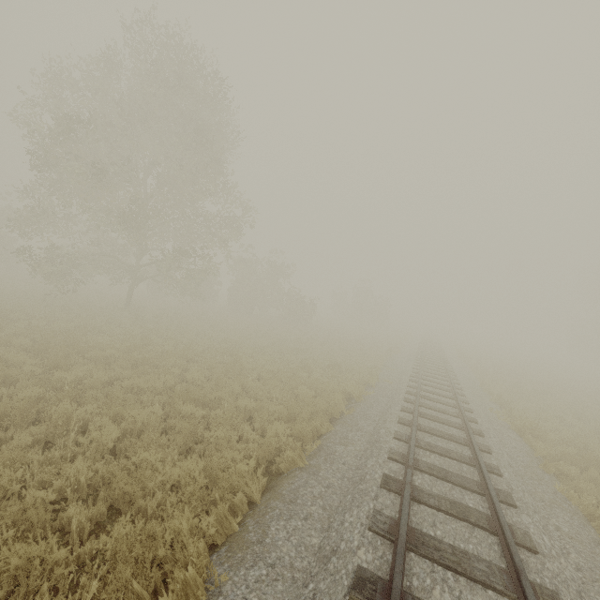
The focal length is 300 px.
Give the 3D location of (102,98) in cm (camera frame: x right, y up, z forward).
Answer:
(-1203, 1225, 1828)

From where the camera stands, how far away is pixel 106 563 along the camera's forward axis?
3.64 metres

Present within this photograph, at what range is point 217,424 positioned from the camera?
7.44 meters

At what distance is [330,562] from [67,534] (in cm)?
368

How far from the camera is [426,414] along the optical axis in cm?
1016

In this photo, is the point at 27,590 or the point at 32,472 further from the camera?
the point at 32,472

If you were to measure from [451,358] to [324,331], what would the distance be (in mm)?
11664

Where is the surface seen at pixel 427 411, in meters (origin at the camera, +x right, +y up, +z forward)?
(4.60, -3.99, 10.78)

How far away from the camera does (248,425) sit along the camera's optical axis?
329 inches

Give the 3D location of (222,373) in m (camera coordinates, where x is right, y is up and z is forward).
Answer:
(-2.86, -2.72, 11.08)

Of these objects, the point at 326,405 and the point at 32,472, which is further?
the point at 326,405

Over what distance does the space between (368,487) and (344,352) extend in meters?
15.7

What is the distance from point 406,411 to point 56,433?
9536 millimetres

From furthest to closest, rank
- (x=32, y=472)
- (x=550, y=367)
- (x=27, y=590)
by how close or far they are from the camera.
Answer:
(x=550, y=367)
(x=32, y=472)
(x=27, y=590)

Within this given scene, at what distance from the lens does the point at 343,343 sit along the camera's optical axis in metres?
23.7

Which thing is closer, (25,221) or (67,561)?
(67,561)

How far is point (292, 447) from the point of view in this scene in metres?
7.35

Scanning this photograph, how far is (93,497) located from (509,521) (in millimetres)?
7306

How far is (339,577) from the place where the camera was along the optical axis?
373 centimetres

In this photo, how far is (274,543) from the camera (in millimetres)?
4219

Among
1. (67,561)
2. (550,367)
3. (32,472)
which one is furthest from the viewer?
(550,367)
